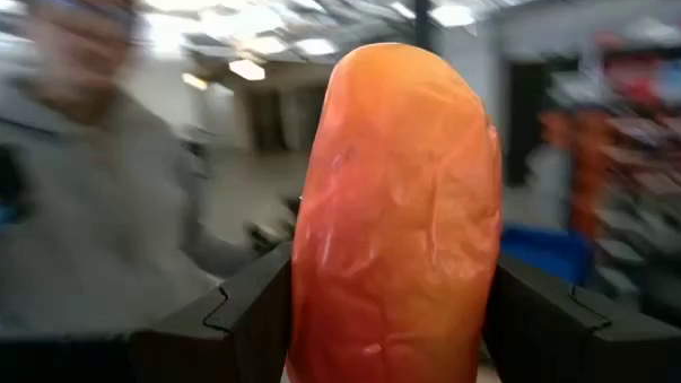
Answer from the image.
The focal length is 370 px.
Query: Distance of the point at (547, 155) from the lens (feet)? Number only.
Result: 8.6
Query: What is the direct line distance between the point at (230, 19) and the point at (436, 367) (feet)? Number only.
Result: 14.9
Query: What's the camera's distance to the point at (651, 155) (feet)? Number only.
Result: 6.1
Query: At what distance from the camera does the point at (436, 367) appear (feet)? Number only.
Result: 0.3
Query: If you measured straight from the point at (651, 155) to the point at (547, 155) with a ruler, what would you get (feet)? Number only.
Result: 2.5
Query: Give me the range from the camera to the point at (560, 122). In feet, please. Number only.
Result: 8.1
Query: Determine whether the point at (230, 19) is located at a distance greater than 6 feet from the camera.
Result: yep
